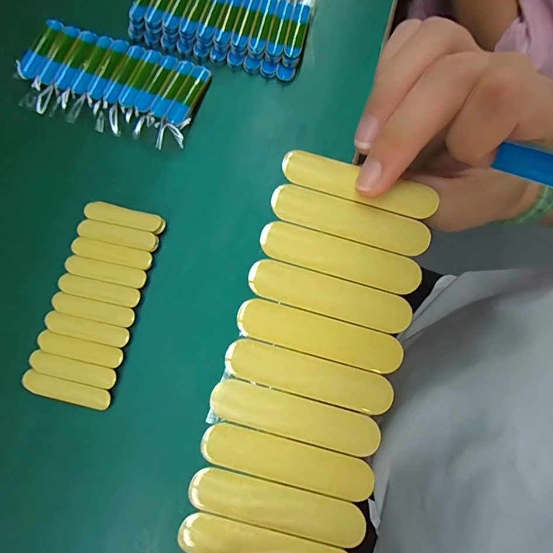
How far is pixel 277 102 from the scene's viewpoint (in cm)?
33.6

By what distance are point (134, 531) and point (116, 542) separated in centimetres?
1.4

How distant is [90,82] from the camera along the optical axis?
1.058 feet

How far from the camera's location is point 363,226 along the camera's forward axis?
14.7 cm

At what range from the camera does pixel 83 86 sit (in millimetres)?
322

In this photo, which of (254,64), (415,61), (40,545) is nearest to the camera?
(415,61)

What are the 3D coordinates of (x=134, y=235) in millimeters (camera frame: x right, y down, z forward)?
(-113, -33, 300)

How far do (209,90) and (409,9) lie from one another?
36.7 cm

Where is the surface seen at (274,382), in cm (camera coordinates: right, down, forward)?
(-0.1, 3.9, 13.9)

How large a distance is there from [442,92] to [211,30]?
27.8 cm

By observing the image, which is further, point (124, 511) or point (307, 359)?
point (124, 511)

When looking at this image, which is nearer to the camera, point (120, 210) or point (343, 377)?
point (343, 377)

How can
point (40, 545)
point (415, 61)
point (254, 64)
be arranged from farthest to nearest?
1. point (254, 64)
2. point (40, 545)
3. point (415, 61)

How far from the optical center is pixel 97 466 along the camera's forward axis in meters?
0.276

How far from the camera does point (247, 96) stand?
336 millimetres

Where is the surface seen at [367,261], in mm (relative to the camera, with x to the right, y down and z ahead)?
(35, -6, 146)

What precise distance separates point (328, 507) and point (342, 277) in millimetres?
83

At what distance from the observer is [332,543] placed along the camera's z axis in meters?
0.131

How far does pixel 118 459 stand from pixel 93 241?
16.8 cm

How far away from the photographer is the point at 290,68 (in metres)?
0.331

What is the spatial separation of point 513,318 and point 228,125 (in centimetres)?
26.3

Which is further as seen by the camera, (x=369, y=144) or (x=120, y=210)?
(x=120, y=210)

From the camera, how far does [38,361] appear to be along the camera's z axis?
0.929 feet
